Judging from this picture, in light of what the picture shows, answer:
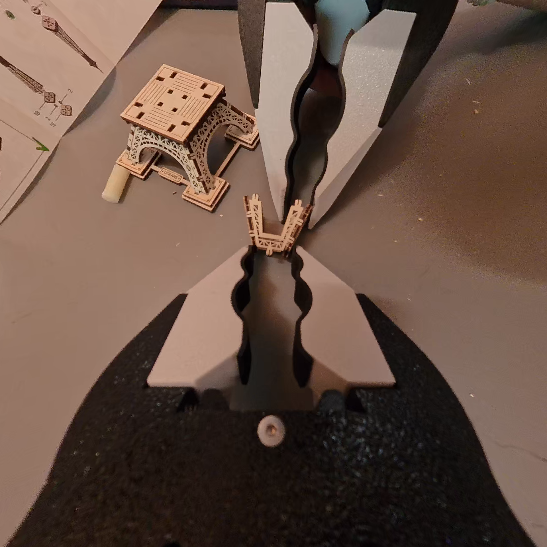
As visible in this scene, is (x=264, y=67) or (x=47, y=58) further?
(x=47, y=58)

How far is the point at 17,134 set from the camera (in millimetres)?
160

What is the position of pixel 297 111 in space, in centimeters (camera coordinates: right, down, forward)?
(1.3, -9.0, 12.7)

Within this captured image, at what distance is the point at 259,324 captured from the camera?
0.465 feet

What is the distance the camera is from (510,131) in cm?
17.3

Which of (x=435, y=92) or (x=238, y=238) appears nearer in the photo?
(x=238, y=238)

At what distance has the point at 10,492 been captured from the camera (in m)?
0.122

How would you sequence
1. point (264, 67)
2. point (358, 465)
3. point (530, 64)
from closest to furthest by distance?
point (358, 465), point (264, 67), point (530, 64)

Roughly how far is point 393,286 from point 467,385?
0.067 metres

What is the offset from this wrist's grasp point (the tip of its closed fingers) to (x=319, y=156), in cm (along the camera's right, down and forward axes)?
(3.5, -7.3, 1.9)

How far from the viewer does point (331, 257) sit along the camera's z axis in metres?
0.152

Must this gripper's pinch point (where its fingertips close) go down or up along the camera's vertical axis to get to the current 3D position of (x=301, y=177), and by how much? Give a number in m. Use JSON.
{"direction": "up", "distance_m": 0.056}

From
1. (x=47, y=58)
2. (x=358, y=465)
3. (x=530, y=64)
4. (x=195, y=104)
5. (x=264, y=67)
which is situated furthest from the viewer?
(x=530, y=64)

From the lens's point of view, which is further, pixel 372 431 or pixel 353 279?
pixel 353 279

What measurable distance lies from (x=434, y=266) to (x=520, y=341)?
0.206ft

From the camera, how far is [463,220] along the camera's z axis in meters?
0.156

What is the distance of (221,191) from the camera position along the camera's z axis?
0.161 metres

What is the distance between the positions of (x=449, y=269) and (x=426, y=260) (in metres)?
0.015

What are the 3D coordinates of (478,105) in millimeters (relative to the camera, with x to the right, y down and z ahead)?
(160, -131, 180)

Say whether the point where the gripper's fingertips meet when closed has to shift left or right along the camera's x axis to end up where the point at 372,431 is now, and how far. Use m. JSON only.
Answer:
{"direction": "right", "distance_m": 0.022}

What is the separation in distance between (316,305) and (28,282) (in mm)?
188

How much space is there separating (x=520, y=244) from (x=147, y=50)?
1.082ft

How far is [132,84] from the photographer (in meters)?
0.193

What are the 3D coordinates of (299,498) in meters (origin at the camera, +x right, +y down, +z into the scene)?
(0.005, 0.040, 0.041)

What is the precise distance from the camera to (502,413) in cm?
12.6

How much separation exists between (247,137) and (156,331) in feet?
0.501

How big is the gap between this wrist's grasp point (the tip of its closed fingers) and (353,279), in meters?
0.055
